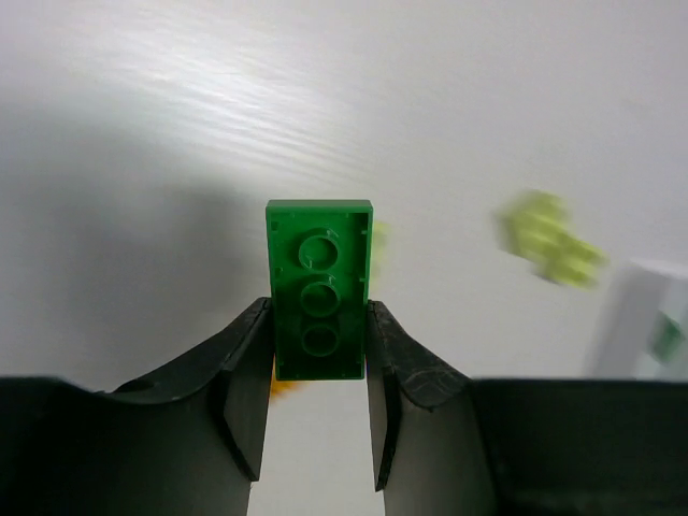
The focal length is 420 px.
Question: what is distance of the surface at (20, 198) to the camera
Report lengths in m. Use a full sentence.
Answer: The z-distance from the camera to the surface at (20, 198) is 0.161 m.

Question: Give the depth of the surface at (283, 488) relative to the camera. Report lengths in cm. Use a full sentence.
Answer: The distance from the camera to the surface at (283, 488) is 25.9 cm.

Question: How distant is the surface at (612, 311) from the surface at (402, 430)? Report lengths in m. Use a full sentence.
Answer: Going straight from the surface at (402, 430) to the surface at (612, 311) covers 0.347 m.

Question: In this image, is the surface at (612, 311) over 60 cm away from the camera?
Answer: nope

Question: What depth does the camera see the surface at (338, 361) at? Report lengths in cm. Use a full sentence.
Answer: From the lens, the surface at (338, 361) is about 14.3 cm away.

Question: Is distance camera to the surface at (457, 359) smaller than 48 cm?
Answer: yep

